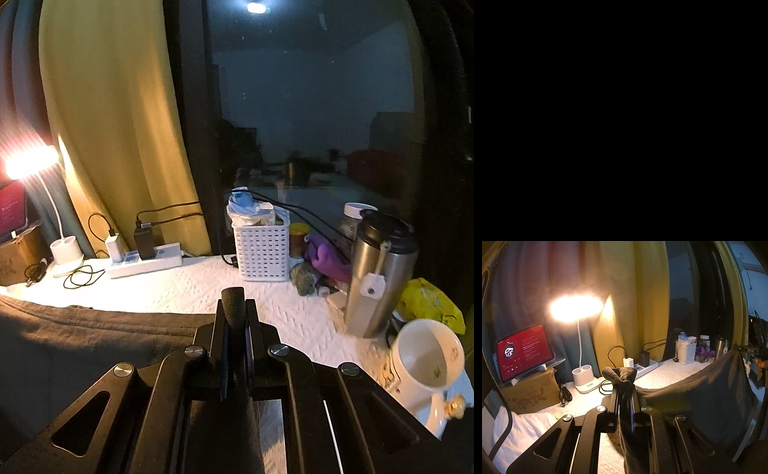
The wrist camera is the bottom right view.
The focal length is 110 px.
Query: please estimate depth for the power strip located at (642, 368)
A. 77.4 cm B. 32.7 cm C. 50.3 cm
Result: C.
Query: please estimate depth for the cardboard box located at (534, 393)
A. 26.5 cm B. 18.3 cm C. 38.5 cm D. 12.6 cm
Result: A.
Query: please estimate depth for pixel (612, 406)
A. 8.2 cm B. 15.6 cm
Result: A.
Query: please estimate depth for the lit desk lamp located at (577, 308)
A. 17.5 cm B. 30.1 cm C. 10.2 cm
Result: B.
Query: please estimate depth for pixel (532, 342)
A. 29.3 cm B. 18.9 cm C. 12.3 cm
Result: A.
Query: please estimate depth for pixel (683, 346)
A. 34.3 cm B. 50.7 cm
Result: B.
